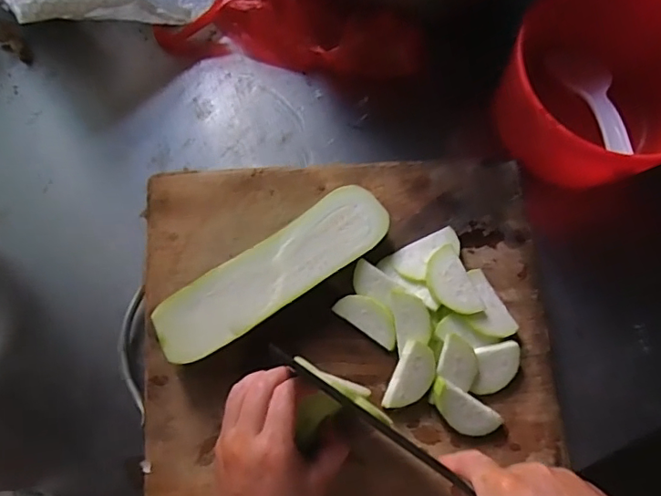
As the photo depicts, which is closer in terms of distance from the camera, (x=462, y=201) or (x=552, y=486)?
(x=552, y=486)

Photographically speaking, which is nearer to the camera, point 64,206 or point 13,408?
point 13,408

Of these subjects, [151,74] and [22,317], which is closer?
[22,317]

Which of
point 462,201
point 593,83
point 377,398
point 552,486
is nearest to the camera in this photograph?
point 552,486

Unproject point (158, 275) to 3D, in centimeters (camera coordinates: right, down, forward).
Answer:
(-15.9, 2.6, 46.5)

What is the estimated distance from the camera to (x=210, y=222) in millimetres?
475

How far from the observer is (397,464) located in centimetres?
42.3

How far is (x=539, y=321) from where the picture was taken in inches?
18.22

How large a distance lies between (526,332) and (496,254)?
0.239ft

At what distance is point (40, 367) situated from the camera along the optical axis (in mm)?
472

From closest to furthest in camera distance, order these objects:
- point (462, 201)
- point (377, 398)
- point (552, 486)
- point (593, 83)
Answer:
point (552, 486) < point (377, 398) < point (462, 201) < point (593, 83)

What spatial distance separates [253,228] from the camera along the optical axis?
48.2cm

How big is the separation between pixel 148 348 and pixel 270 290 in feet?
0.41

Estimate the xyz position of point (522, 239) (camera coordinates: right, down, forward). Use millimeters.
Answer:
(176, -8, 479)

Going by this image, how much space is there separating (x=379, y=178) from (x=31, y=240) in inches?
13.67

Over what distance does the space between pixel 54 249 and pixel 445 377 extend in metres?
0.39

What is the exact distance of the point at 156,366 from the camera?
1.449ft

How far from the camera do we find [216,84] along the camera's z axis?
544 mm

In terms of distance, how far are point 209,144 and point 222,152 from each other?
17 millimetres

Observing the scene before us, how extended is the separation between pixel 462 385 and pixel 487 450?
0.06 m

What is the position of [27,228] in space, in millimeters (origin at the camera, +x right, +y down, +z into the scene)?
(-302, -20, 497)

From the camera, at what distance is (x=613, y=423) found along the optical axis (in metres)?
0.47

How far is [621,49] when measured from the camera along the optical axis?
1.688 feet
